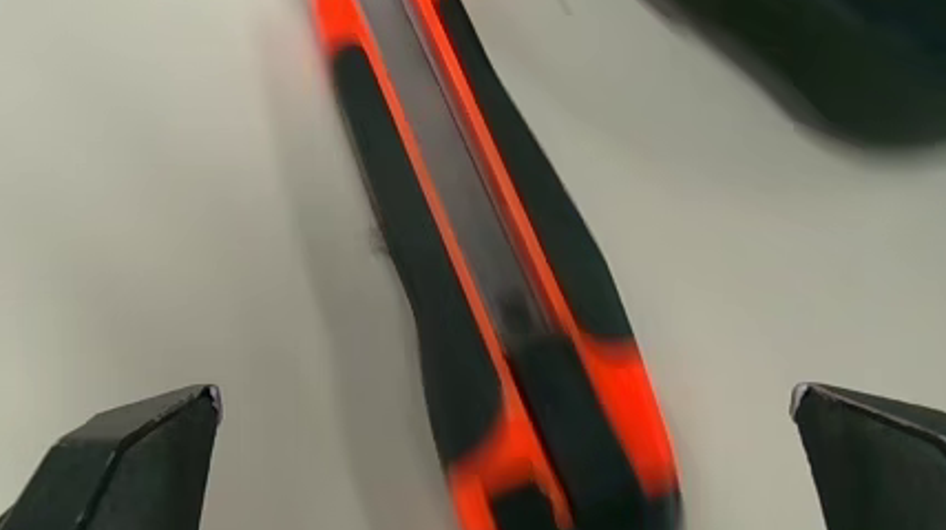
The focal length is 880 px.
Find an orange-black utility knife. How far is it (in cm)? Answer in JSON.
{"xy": [544, 411], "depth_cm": 14.4}
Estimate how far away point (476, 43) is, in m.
0.171
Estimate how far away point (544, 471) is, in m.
0.140
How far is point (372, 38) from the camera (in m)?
0.174
